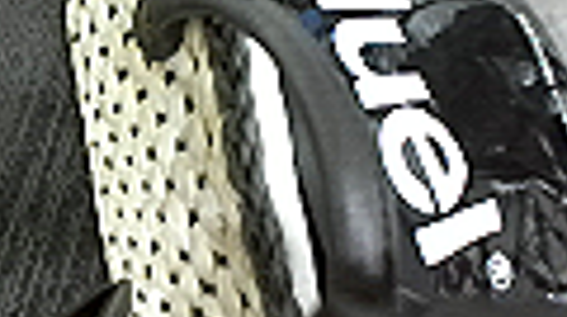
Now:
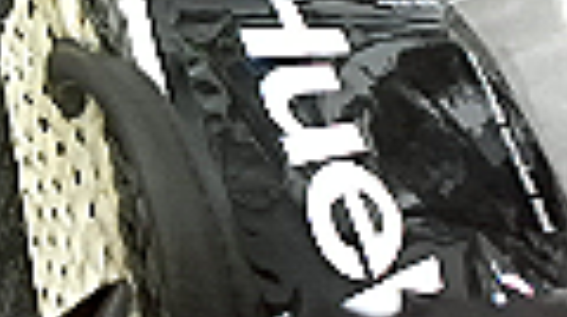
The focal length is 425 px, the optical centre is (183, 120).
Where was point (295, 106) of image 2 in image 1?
[365, 54]
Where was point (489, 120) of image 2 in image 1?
[538, 80]
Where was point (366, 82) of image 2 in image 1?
[427, 36]
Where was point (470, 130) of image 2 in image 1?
[522, 87]
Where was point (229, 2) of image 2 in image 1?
out of view
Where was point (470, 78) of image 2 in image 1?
[521, 40]
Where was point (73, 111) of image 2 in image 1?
[164, 53]
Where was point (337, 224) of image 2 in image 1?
[408, 161]
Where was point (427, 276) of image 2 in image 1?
[488, 218]
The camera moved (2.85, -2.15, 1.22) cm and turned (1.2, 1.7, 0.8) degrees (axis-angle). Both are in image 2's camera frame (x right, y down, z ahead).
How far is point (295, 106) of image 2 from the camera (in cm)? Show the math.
In image 1: (365, 54)
Lens distortion: small
Without the rotation = (365, 54) rotated by (-1.2, -1.7, -0.8) degrees = (349, 61)
Disparity in x = 349 - 295 = 54 px
Pixels from centre = 349 - 183 = 166 px
Depth = (focal length × move right - pixels from centre × move ahead) / disparity = (425 × 2.85 - 166 × 1.22) / 54 = (1211.25 - 202.52) / 54 = 1008.73 / 54 = 18.7 cm
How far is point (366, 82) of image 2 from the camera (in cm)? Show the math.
In image 1: (427, 36)
Lens distortion: small
Without the rotation = (427, 36) rotated by (-1.2, -1.7, -0.8) degrees = (408, 43)
Disparity in x = 408 - 366 = 42 px
Pixels from centre = 408 - 183 = 225 px
Depth = (focal length × move right - pixels from centre × move ahead) / disparity = (425 × 2.85 - 225 × 1.22) / 42 = (1211.25 - 274.5) / 42 = 936.75 / 42 = 22.3 cm
